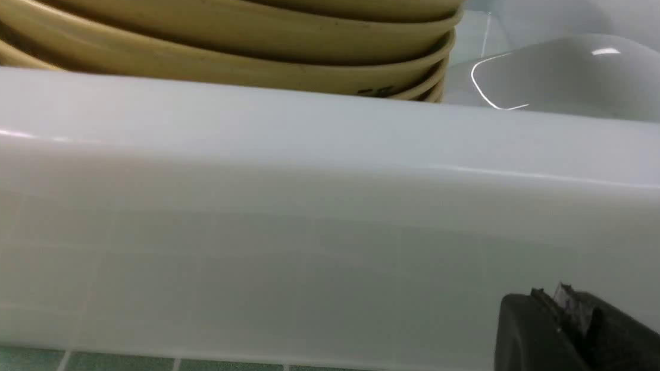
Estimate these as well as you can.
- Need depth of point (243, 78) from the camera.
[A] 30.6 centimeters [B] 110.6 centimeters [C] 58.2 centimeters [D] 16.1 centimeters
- [D] 16.1 centimeters
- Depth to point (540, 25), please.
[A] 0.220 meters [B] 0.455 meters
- [B] 0.455 meters
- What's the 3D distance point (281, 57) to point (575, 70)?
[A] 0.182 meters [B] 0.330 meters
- [A] 0.182 meters
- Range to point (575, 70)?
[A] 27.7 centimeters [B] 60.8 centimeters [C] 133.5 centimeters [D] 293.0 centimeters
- [A] 27.7 centimeters
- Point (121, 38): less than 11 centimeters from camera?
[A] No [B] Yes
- [A] No
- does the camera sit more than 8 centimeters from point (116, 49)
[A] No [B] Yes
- [B] Yes
